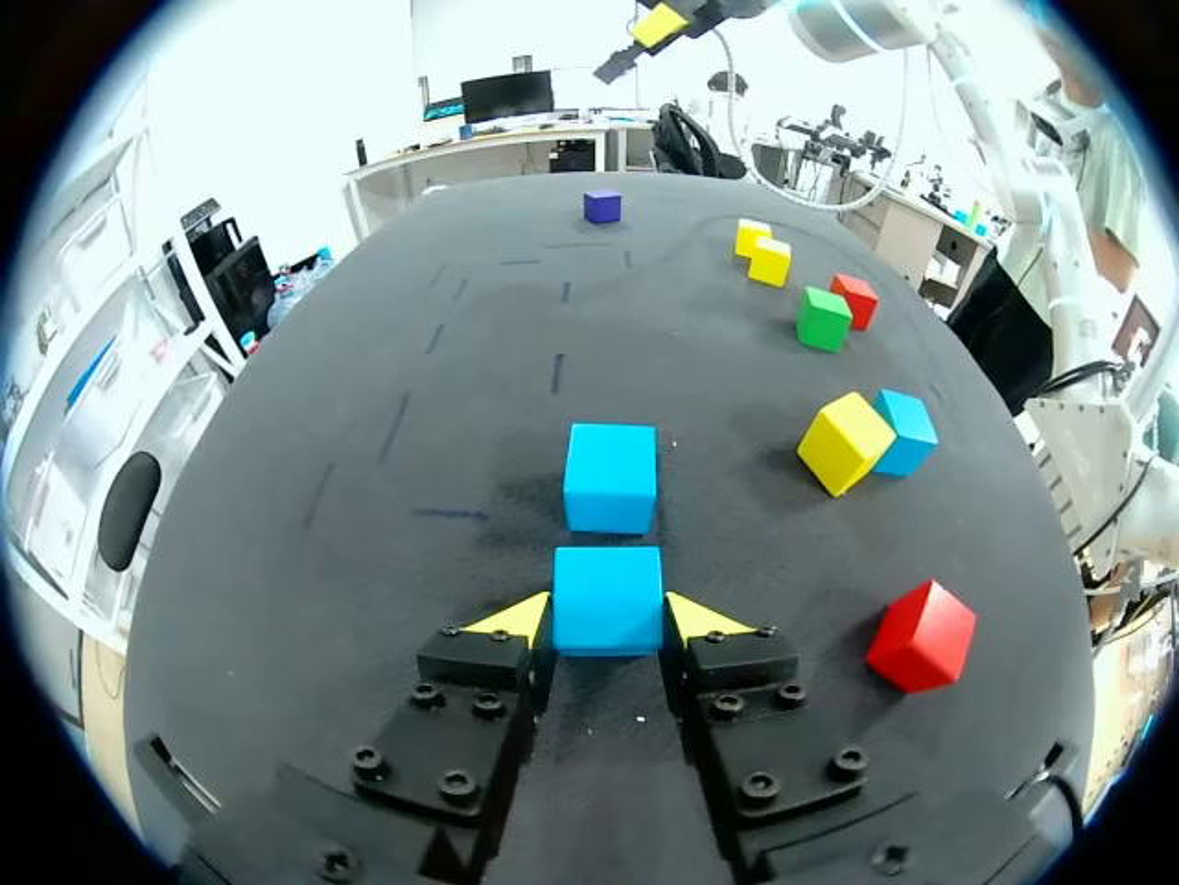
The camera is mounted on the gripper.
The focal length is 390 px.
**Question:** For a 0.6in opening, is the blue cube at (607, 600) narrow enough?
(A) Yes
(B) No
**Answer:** B

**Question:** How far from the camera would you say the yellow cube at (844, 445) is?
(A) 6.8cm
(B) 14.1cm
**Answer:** B

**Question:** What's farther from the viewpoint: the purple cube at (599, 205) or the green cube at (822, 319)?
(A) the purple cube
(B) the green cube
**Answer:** A

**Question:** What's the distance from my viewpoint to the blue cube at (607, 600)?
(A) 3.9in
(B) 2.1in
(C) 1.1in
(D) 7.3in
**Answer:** A

